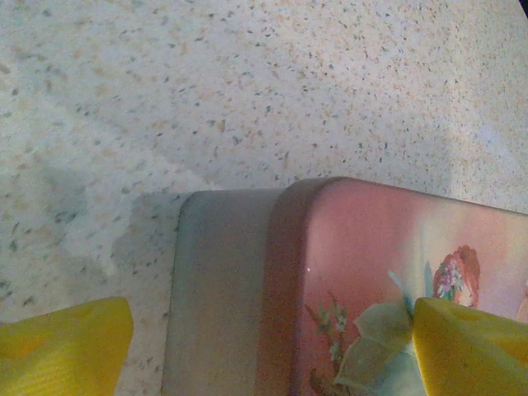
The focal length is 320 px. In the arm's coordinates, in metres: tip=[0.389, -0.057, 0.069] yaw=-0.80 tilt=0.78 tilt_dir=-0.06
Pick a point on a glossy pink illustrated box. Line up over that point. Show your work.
Glossy pink illustrated box: pixel (286, 272)
Spot straight below the gripper: (268, 315)
Offset right in the image ~ -0.008 m (measured parallel to the ground, though from here the point appears right of the landing spot)
Offset up in the image ~ 0.016 m
Image right, in the arm's axes = (cos(yaw), sin(yaw)) = (cos(-0.80), sin(-0.80)) = (0.697, -0.717)
Image up, in the arm's axes = (-sin(yaw), cos(yaw)) = (0.717, 0.697)
Move = offset right * image right + offset up * image up = -0.008 * (0.697, -0.717) + 0.016 * (0.717, 0.697) = (0.006, 0.017) m
Goal = tip + move = (0.389, -0.057) + (0.006, 0.017) = (0.395, -0.040) m
Length of the move = sqrt(0.006**2 + 0.017**2) = 0.018 m
Lined up already (within 0.02 m)? 0.018 < 0.02, so yes
